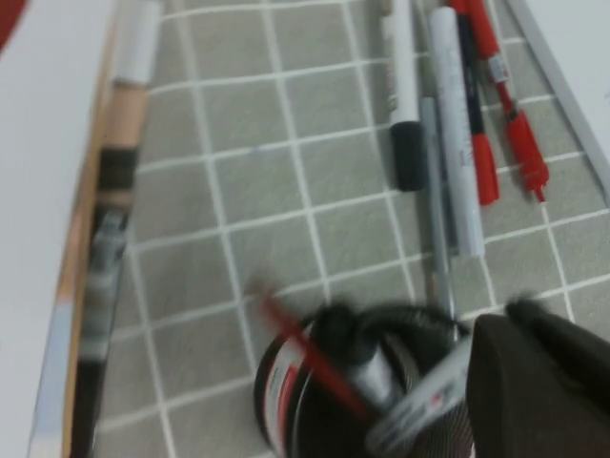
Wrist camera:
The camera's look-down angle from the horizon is 74°.
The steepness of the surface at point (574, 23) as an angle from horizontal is 2°.
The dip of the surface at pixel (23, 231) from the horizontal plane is 3°.
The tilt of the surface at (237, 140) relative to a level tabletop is 0°.
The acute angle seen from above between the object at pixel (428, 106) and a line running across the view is 85°.
